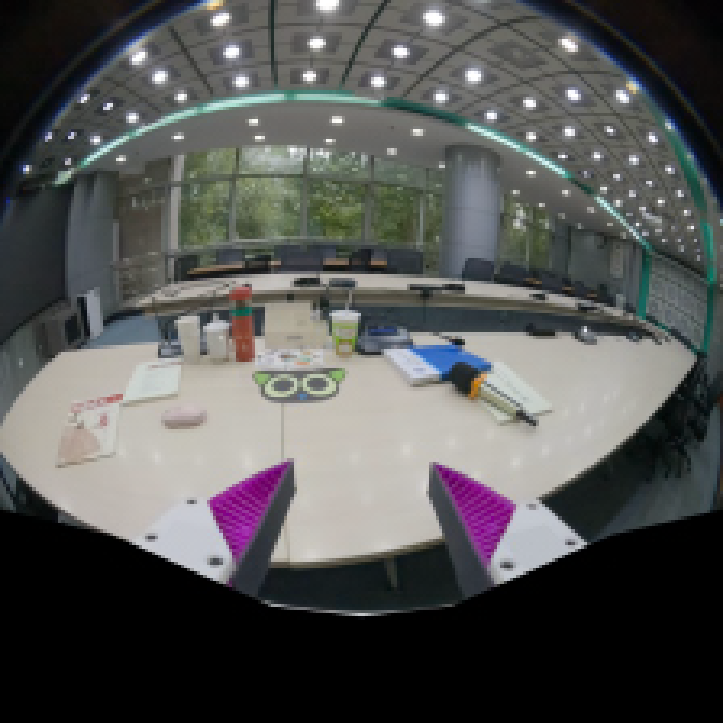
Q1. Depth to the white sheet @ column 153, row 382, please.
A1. 62.7 cm.

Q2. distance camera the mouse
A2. 50.2 cm.

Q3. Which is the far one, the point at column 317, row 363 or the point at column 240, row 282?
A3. The point at column 240, row 282.

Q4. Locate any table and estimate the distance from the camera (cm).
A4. column 356, row 453, 49.4 cm

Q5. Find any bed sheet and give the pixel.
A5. This photo doesn't show any bed sheet.

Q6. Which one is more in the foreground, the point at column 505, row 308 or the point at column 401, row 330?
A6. The point at column 401, row 330.

